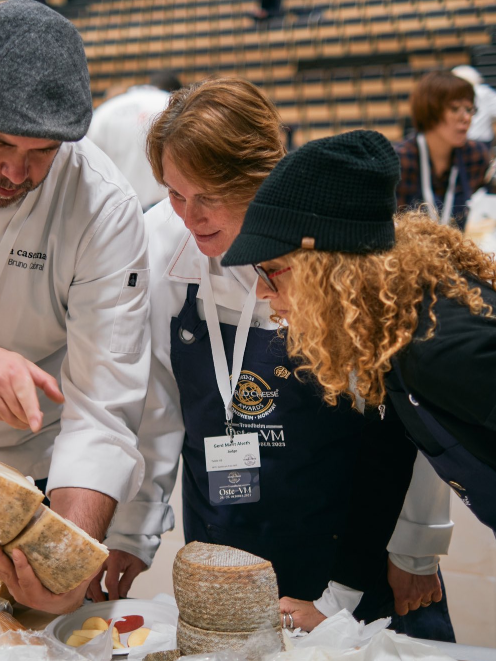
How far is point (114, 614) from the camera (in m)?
1.278
